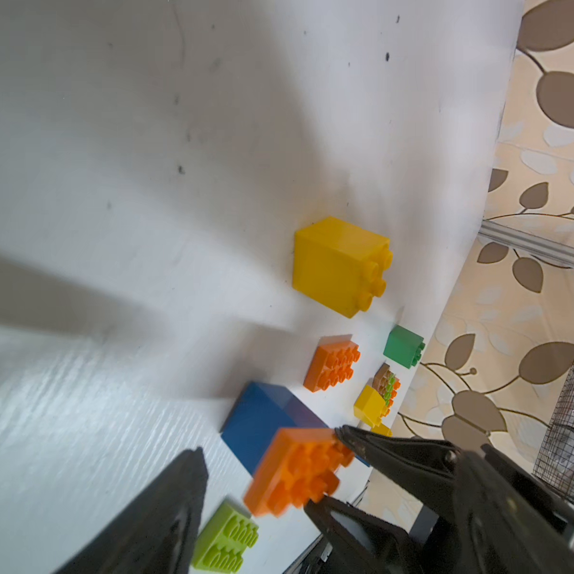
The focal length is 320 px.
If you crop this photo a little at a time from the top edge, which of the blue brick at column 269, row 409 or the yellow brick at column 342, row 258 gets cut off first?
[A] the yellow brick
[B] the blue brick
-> [A] the yellow brick
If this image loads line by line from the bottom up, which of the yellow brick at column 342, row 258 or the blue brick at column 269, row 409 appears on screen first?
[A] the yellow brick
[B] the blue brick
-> [B] the blue brick
